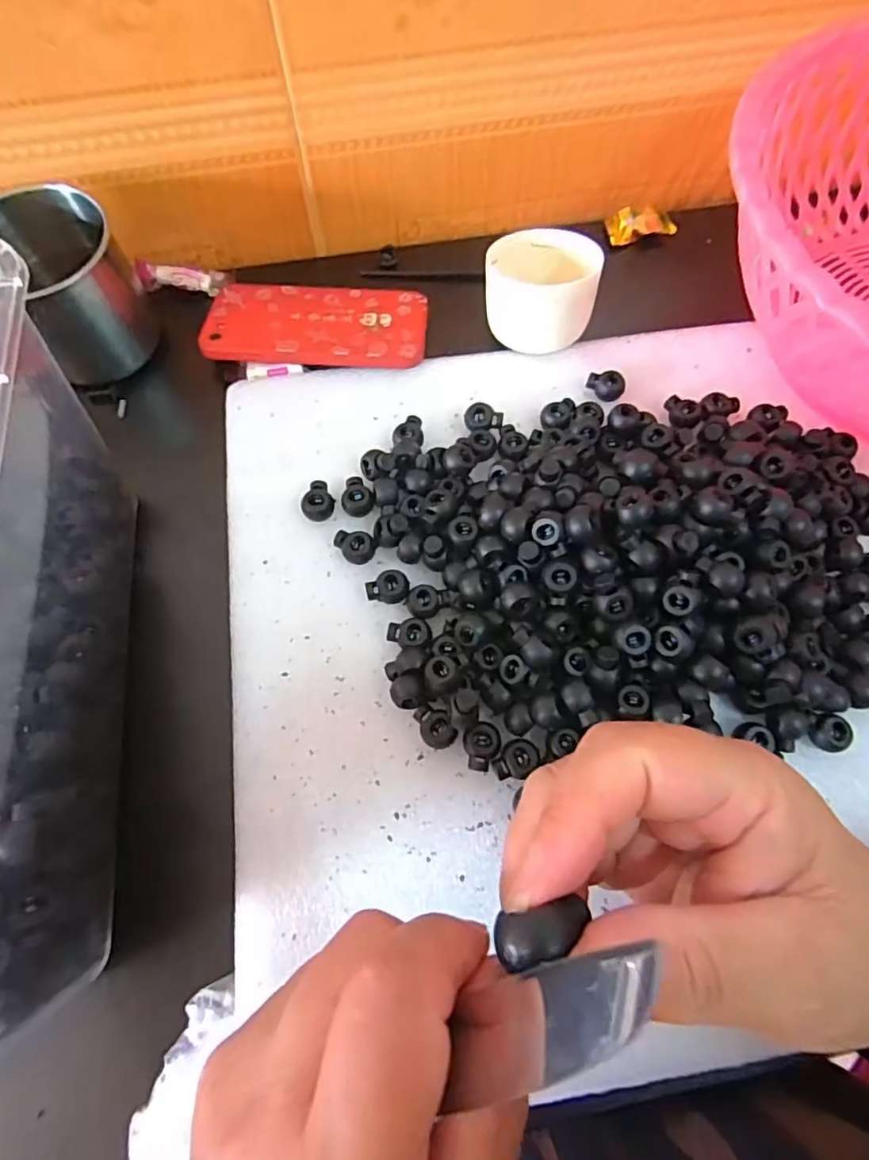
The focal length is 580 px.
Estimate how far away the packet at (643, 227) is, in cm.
41.6
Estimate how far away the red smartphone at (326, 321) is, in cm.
37.2
